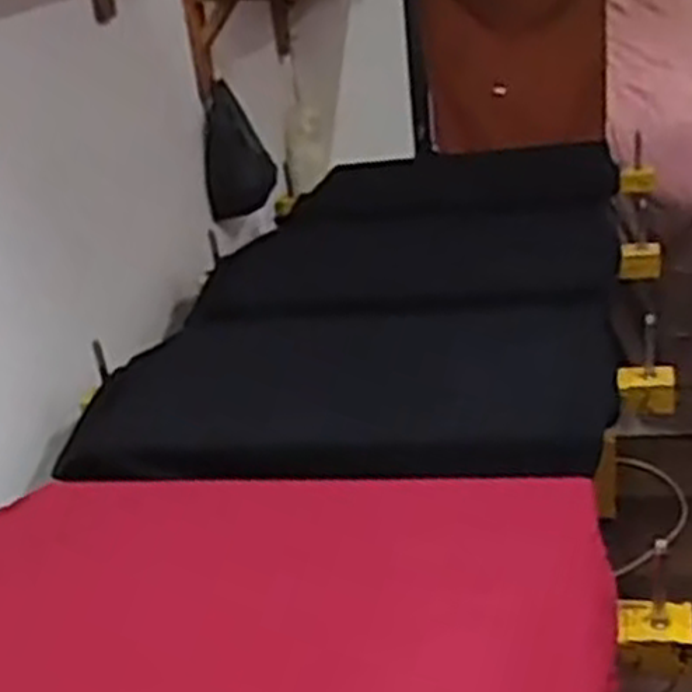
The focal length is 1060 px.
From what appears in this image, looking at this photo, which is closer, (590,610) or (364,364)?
(590,610)

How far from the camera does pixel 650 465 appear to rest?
2789 millimetres

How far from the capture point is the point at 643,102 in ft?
8.34

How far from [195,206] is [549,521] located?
48.63 inches

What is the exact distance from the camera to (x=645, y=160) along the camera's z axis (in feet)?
7.66

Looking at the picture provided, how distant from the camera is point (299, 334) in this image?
5.490 feet

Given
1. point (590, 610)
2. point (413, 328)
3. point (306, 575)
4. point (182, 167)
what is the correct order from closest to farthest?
1. point (590, 610)
2. point (306, 575)
3. point (413, 328)
4. point (182, 167)

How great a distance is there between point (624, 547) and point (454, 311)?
3.523 feet

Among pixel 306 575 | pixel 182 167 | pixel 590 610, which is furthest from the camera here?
pixel 182 167

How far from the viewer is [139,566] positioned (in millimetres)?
1061

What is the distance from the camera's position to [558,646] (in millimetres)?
839

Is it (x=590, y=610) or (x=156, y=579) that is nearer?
(x=590, y=610)

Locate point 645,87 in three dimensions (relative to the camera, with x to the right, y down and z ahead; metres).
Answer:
(0.687, -0.582, 2.524)

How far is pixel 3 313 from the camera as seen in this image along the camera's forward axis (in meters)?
1.42

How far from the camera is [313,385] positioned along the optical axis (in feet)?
5.89

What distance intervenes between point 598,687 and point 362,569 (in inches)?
9.99

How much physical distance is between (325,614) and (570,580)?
232 mm

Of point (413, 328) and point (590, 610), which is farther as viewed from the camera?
point (413, 328)

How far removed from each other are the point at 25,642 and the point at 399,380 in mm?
870

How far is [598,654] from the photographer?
828 mm

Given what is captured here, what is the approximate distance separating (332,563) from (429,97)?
1.78 m

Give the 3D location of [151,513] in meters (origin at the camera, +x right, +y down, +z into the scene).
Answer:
(-0.200, 0.174, 1.093)

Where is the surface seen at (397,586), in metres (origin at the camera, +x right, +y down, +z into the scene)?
(0.046, 0.217, 0.940)
